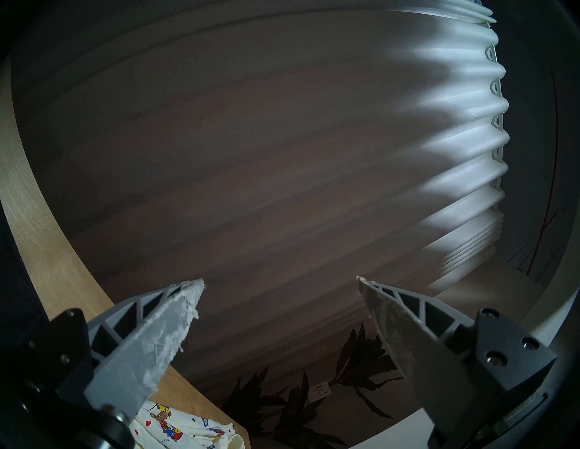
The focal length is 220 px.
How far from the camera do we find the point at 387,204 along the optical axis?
3.624 feet

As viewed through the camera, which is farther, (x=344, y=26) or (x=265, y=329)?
(x=265, y=329)

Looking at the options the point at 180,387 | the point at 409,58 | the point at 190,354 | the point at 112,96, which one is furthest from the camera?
the point at 190,354

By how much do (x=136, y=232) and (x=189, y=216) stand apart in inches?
8.15

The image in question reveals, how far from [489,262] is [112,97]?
2.59 metres

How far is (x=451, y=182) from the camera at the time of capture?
121.5cm

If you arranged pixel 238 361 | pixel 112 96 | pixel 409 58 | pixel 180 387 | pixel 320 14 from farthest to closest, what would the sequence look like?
pixel 238 361
pixel 409 58
pixel 320 14
pixel 112 96
pixel 180 387

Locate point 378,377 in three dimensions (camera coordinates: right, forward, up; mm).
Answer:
(511, 1098, -850)

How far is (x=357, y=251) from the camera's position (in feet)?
3.65

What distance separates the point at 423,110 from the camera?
0.97 meters

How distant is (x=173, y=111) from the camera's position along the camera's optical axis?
2.209 feet

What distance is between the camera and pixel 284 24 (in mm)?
659

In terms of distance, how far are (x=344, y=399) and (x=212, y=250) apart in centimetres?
105.2

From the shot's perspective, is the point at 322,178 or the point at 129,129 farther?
the point at 322,178

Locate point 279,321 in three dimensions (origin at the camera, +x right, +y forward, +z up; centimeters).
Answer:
(-3.0, 113.6, -51.8)

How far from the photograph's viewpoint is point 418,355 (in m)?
0.07

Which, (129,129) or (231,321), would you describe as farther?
(231,321)

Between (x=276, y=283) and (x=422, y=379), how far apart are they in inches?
39.00

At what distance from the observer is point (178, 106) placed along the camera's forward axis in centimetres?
67.3

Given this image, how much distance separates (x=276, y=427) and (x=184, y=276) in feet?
3.02

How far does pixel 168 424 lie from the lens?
27.1 cm

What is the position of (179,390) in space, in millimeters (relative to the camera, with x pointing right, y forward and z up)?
(-213, 387, -336)

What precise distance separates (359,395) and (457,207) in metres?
1.30
